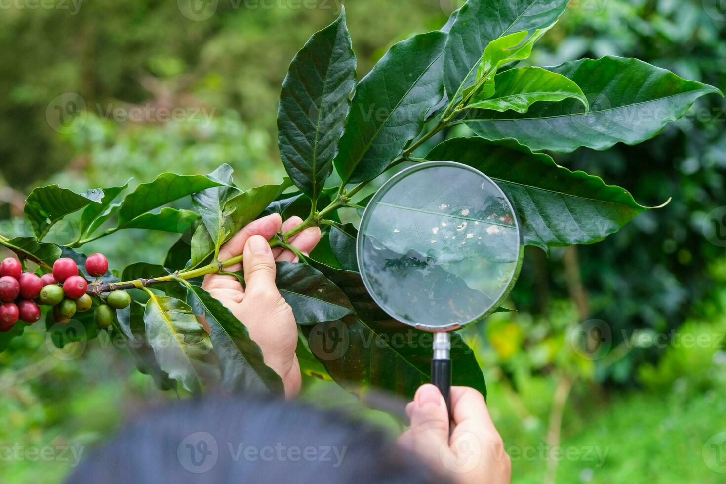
> Point (466, 55) — depth? Roughly is fine.
Around 55 cm
> How far off is the magnifier metal rim at (384, 191) from the magnifying glass at (439, 253)? Roughly is fine.
Around 5 cm
> For the magnifier metal rim and the black magnifier handle, whose distance to the camera is larger?
The magnifier metal rim
